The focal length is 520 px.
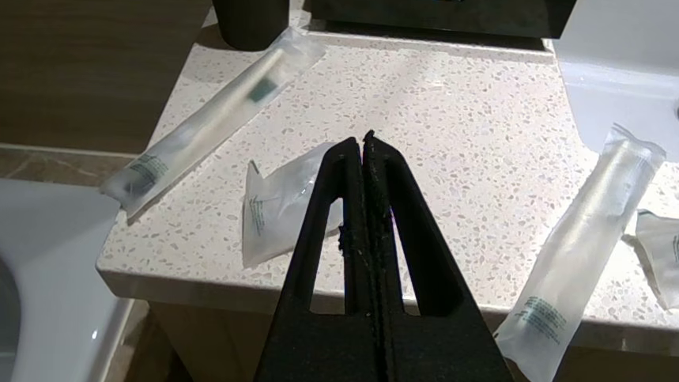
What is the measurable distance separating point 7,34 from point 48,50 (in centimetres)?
4.5

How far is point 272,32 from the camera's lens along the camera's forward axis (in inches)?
16.80

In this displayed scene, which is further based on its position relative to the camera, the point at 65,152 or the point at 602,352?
the point at 65,152

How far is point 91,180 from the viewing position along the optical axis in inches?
26.37

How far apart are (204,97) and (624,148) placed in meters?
0.307

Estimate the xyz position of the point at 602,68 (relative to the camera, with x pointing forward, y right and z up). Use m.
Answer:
(0.640, 0.324, 0.151)

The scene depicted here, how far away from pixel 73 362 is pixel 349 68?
39.3 centimetres

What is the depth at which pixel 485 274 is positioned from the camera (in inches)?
12.07

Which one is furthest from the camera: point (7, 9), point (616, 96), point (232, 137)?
point (616, 96)

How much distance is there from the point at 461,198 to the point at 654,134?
38.0cm

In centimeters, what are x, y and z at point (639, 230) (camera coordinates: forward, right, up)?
(31.1, 17.8, -2.3)

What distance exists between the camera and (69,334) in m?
0.517

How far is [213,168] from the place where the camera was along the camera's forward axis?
1.153ft

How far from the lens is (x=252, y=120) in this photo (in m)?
0.381

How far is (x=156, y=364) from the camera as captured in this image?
53.3 centimetres

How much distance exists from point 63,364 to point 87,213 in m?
0.182

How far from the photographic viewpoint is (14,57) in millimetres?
576

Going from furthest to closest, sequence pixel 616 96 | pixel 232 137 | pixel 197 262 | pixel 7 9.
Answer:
pixel 616 96, pixel 7 9, pixel 232 137, pixel 197 262

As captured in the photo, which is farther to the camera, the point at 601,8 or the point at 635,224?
the point at 601,8

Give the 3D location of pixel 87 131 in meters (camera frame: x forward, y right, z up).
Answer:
(0.667, -0.335, 0.079)

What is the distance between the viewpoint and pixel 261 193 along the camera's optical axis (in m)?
0.309

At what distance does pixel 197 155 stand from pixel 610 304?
0.273 metres
